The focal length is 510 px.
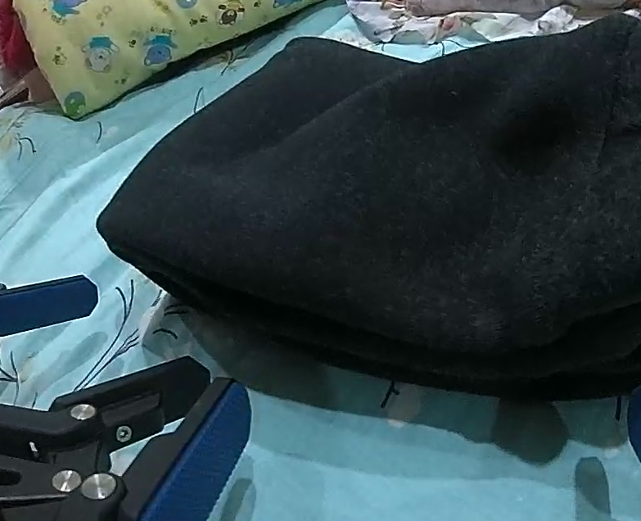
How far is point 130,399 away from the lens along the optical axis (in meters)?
0.137

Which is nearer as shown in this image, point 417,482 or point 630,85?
point 630,85

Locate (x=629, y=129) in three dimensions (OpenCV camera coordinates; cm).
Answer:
(7.9, -3.5, 10.9)

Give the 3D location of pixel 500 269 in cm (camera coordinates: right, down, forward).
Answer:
(4.5, 0.2, 12.2)

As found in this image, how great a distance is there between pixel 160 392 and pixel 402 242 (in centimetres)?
8.6

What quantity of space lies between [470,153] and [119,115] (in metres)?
0.380

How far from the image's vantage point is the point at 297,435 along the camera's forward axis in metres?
0.164

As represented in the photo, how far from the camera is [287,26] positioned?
0.479 metres

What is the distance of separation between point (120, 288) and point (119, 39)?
0.838ft

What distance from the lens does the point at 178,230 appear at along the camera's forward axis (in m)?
0.166

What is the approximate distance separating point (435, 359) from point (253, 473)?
0.075 meters

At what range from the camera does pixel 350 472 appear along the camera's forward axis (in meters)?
0.147

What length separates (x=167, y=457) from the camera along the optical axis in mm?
90

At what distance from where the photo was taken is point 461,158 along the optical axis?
0.146m

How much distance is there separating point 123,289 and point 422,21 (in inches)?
12.78

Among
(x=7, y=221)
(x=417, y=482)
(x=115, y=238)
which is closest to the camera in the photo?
(x=417, y=482)

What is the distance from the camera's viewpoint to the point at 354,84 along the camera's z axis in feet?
0.689

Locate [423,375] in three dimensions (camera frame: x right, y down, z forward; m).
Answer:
(0.032, 0.037, 0.157)

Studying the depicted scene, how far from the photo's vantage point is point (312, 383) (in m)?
0.178

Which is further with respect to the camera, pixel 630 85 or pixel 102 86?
pixel 102 86

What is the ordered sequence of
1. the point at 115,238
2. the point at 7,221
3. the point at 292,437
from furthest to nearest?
the point at 7,221 > the point at 115,238 > the point at 292,437

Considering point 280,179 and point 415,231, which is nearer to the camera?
point 415,231

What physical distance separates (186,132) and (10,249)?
233mm
